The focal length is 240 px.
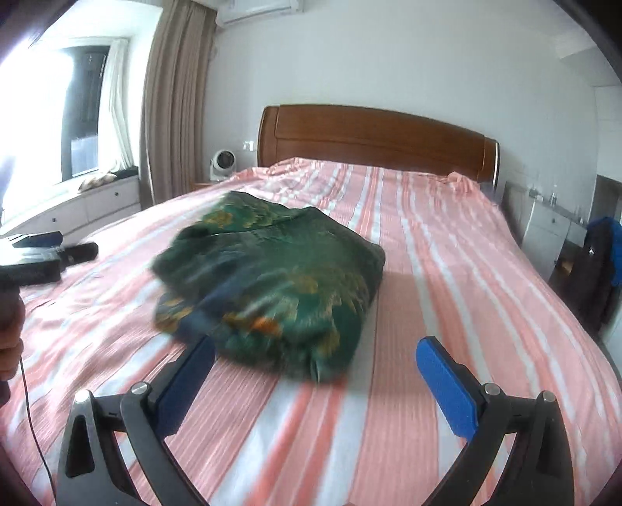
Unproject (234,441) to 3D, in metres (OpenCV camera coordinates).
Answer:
(-0.073, 0.162, 0.168)

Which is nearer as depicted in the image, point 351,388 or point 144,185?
point 351,388

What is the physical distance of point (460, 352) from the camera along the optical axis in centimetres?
29.0

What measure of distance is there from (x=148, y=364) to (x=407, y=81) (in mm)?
1864

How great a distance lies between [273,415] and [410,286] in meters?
0.338

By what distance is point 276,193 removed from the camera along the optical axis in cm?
85.8

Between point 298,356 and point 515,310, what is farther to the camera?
point 515,310

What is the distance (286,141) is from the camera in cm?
141.9

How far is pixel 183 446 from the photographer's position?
0.150 m

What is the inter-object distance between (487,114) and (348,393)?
1918 millimetres

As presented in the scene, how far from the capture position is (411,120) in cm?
121.1

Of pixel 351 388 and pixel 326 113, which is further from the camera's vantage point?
pixel 326 113

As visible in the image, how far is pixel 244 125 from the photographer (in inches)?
61.90

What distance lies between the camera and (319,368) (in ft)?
0.795

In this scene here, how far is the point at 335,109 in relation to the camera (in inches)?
49.88

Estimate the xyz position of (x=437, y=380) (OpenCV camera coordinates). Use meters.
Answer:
(0.052, 0.048, 0.081)

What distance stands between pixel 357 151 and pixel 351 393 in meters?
1.421
